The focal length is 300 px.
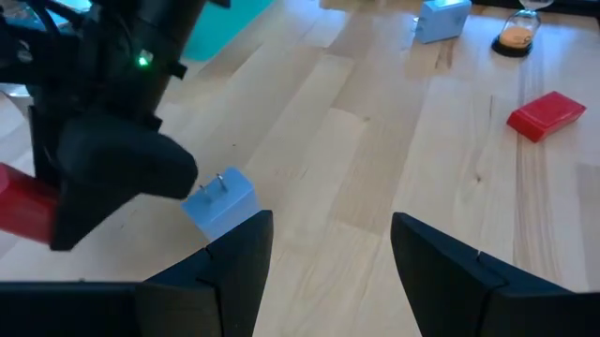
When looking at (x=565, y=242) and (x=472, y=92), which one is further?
(x=472, y=92)

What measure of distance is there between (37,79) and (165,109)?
0.657ft

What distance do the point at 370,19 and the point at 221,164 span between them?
332 mm

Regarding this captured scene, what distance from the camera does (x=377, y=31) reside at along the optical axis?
1.433 feet

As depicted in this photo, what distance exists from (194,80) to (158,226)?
21.0cm

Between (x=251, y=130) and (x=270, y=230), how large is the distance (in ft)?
0.78

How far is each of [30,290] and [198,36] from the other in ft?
1.36

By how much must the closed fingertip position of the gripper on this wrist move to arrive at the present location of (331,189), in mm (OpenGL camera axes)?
(15, 3, -162)

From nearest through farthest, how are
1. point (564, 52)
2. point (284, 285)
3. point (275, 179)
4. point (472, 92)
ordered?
1. point (284, 285)
2. point (275, 179)
3. point (472, 92)
4. point (564, 52)

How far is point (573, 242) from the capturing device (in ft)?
0.75

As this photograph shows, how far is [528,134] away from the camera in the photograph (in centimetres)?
29.4

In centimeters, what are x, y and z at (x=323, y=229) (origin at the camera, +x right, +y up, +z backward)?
(1.7, -4.8, -24.8)

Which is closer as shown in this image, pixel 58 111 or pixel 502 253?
pixel 58 111

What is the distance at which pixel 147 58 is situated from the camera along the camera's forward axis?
0.603 feet

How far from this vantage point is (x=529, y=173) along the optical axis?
0.27 m

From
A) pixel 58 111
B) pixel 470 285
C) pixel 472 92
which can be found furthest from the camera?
pixel 472 92

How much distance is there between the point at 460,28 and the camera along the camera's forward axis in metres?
0.41

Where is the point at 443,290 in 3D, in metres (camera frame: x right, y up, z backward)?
(0.034, -0.028, -0.072)

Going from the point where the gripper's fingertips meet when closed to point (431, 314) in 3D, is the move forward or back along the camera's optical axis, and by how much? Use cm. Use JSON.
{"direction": "back", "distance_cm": 3.2}

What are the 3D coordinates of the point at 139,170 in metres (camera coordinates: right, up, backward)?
(-0.080, 0.000, -0.147)

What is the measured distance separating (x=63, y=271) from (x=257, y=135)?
202 mm

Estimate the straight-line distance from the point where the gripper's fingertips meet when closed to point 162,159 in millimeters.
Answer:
96

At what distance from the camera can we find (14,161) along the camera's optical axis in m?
0.32

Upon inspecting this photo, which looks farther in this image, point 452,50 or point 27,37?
point 452,50

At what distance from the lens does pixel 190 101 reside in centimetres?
36.2

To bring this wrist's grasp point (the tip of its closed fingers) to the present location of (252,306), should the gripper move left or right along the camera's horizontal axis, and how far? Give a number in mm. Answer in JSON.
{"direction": "left", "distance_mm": 24}

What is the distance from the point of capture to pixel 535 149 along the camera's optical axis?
0.943 ft
